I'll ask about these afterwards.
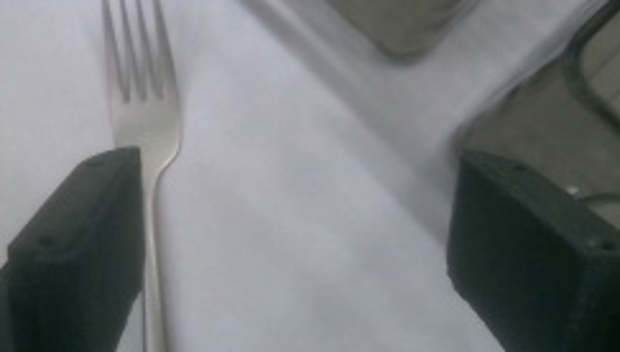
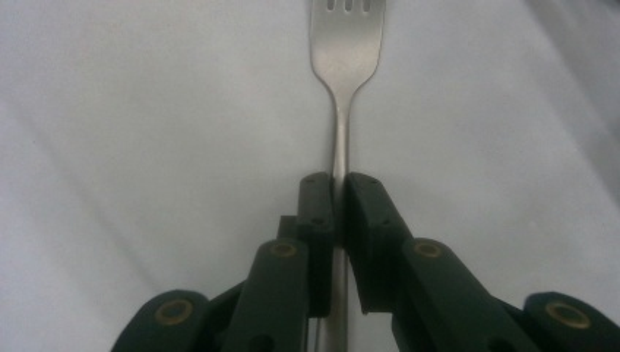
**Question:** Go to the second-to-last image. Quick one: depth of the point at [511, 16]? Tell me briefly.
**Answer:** Roughly 21.1 cm from the viewpoint.

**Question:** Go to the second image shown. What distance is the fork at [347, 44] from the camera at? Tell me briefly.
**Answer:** 10.6 cm from the camera.

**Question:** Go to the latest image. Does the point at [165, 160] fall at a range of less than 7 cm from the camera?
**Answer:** No

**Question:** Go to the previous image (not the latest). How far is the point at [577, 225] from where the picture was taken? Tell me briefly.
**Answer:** 7.7 cm, roughly.

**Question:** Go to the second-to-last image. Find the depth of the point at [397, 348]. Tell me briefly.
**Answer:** About 18.6 cm.

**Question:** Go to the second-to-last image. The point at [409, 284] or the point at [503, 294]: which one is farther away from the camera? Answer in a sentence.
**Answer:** I'd go with the point at [409, 284].

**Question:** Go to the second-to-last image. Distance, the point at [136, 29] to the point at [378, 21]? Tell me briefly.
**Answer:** Looks like 8.6 cm.

